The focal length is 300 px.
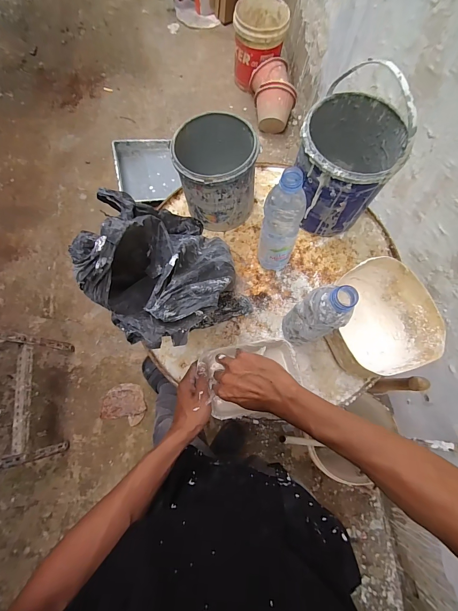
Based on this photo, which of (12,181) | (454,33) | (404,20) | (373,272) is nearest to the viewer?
(373,272)

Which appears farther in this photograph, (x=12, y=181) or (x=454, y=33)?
(x=12, y=181)

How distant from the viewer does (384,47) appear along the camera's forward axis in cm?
110.3

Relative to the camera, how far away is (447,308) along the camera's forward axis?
0.896m

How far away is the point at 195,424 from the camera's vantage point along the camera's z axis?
0.476 meters

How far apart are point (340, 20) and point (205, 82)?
106.2 cm

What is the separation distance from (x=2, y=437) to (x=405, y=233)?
1874mm

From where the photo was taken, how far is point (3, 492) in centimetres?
129.2

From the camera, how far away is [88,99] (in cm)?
207.6

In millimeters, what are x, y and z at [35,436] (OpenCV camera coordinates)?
(-876, 591, 1362)

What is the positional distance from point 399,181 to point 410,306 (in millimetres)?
739

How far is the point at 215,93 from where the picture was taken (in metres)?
2.118

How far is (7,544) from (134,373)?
0.834m

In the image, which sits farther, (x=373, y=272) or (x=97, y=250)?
(x=373, y=272)

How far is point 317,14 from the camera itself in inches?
64.91

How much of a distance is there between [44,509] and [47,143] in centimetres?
204.0

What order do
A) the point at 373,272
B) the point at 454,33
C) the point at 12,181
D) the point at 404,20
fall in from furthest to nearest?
the point at 12,181 > the point at 404,20 > the point at 454,33 > the point at 373,272

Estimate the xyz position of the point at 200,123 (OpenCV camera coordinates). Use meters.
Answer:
(-0.053, -0.344, 0.569)

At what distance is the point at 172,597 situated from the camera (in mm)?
247

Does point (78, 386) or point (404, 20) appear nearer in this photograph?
point (404, 20)

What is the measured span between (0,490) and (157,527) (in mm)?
1422

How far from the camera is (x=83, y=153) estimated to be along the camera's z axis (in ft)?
6.263

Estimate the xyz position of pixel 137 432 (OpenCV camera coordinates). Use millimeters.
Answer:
(-426, 588, 1400)
